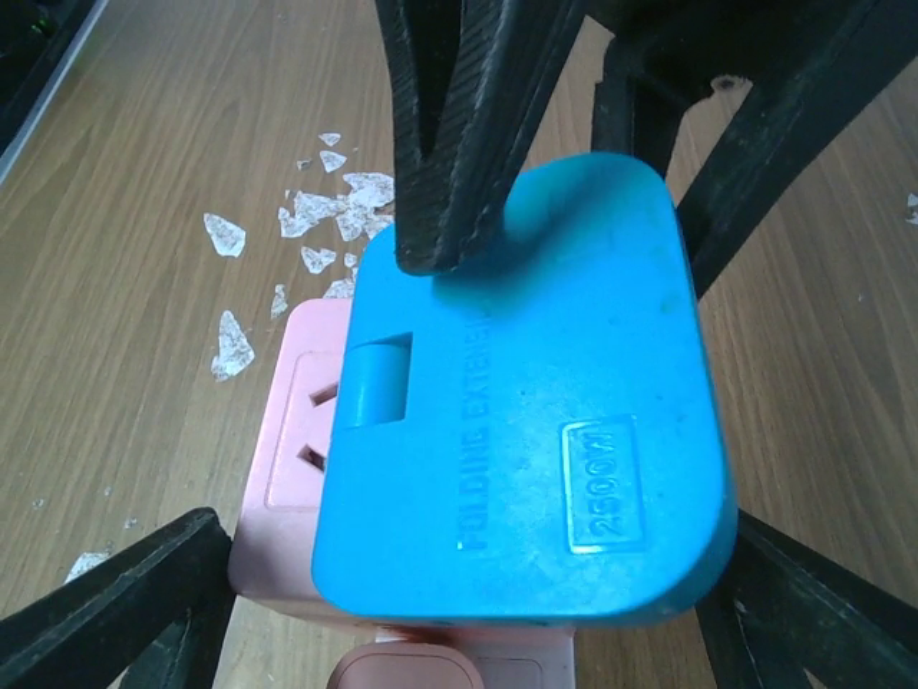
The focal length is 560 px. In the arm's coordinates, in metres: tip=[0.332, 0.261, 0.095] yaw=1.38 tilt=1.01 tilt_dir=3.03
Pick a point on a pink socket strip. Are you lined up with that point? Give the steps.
Pink socket strip: pixel (276, 531)
Going straight down, the gripper lands at: (464, 539)
Gap right in the picture ~ -0.031 m
Gap up in the picture ~ 0.000 m
Picture right, in the arm's axes = (cos(yaw), sin(yaw)) = (cos(1.38), sin(1.38)) = (0.190, 0.982)
Picture up, in the arm's axes = (-sin(yaw), cos(yaw)) = (-0.982, 0.190)
Move = gap right * picture right + gap up * picture up = -0.031 * (0.190, 0.982) + 0.000 * (-0.982, 0.190) = (-0.006, -0.030) m
Target = tip + move = (0.332, 0.261) + (-0.006, -0.030) = (0.326, 0.231) m
Distance to move = sqrt((-0.006)**2 + (-0.030)**2) = 0.031 m
Lined up (within 0.02 m)? 0.031 >= 0.02, so no
